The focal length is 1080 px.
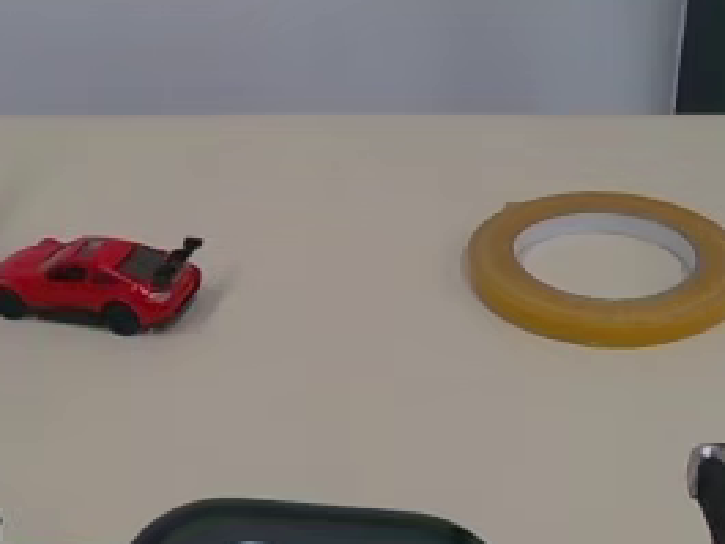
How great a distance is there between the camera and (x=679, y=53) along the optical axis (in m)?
0.765

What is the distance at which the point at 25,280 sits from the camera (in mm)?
464

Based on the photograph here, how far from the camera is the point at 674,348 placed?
0.431 m

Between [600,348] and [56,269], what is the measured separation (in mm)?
230

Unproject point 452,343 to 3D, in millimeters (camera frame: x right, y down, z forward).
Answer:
(35, 29, 442)

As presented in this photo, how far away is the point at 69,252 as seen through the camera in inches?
18.52

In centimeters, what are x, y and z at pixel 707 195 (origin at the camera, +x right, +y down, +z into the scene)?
(16.1, -3.5, 53.9)

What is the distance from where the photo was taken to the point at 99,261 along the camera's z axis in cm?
46.0

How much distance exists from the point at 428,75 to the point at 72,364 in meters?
0.433

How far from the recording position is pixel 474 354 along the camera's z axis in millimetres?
435

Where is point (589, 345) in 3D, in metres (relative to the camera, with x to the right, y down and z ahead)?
(0.087, 0.030, 0.436)

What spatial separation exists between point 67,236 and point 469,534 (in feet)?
1.540

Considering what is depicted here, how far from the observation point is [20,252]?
0.491m

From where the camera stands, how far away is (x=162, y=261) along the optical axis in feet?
1.528

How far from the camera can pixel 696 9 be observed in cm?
73.5
